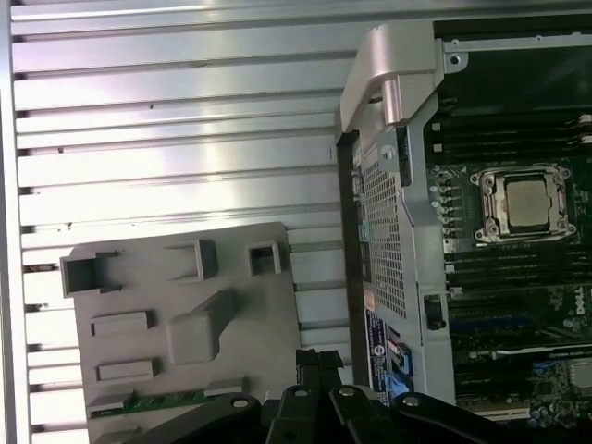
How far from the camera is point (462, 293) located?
0.35m

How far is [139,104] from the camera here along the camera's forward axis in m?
0.38

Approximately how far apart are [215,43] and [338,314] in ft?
1.01

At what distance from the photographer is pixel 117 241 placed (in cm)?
36.4

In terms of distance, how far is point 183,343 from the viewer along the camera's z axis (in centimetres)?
22.5

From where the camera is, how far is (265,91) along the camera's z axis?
378 millimetres

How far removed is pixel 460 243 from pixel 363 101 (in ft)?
0.62

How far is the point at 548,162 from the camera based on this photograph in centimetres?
36.2

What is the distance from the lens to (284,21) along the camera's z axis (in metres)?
0.38

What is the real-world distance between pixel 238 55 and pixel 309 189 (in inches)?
6.23

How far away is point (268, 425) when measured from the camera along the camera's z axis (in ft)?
0.34

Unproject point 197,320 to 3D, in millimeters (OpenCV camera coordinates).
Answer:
(-60, 58, 226)

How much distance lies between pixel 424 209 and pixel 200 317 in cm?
15.1

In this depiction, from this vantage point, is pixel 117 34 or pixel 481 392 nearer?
pixel 481 392

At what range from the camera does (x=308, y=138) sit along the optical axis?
0.38m

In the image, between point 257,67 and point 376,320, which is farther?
point 257,67

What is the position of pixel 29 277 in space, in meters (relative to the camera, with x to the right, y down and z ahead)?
(-0.268, 0.051, 0.366)

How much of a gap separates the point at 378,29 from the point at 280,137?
0.582 feet

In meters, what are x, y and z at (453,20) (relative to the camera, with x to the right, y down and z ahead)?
(0.093, -0.120, 0.211)

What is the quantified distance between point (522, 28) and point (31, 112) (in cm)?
43.6
